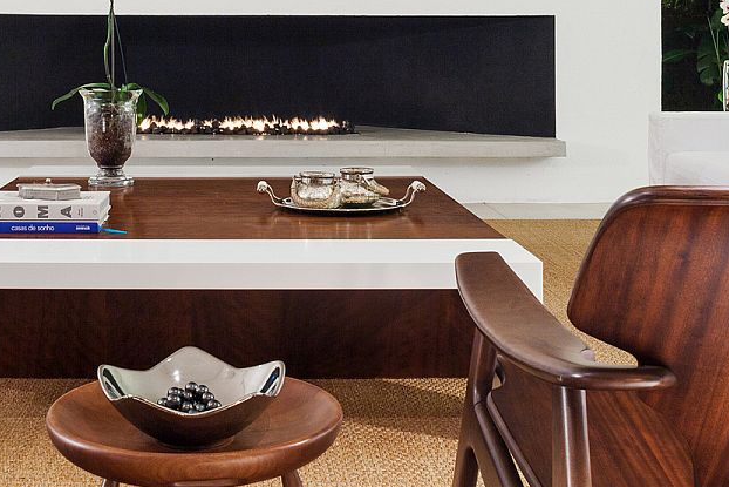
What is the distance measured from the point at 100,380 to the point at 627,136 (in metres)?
4.43

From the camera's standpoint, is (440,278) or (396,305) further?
(396,305)

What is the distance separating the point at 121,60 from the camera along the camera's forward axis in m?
5.15

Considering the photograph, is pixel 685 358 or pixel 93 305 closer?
pixel 685 358

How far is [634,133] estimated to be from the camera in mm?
5348

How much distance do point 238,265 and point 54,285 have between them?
0.36 metres

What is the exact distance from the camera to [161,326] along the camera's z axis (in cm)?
247

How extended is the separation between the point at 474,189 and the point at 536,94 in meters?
0.56

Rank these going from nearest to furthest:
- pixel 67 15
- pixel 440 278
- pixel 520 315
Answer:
pixel 520 315 → pixel 440 278 → pixel 67 15

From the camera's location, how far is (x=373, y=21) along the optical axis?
5.25 meters

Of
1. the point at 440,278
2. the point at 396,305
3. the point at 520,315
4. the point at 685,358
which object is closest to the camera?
the point at 685,358

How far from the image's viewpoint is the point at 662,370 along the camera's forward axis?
1029 mm

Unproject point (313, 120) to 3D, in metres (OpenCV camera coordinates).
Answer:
(-0.26, -0.62, 5.33)

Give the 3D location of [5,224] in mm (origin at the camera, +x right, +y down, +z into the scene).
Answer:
(-808, -40, 2338)

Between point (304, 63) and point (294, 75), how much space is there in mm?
75

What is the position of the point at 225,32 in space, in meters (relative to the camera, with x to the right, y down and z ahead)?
(-0.69, -1.05, 5.20)

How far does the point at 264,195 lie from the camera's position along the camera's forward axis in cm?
295

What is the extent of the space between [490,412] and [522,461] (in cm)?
18

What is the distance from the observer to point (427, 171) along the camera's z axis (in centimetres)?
524

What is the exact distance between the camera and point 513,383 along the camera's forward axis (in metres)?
1.55

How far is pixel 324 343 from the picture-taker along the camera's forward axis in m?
2.53

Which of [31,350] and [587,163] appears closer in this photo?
[31,350]

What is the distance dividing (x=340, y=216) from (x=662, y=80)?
3305 millimetres
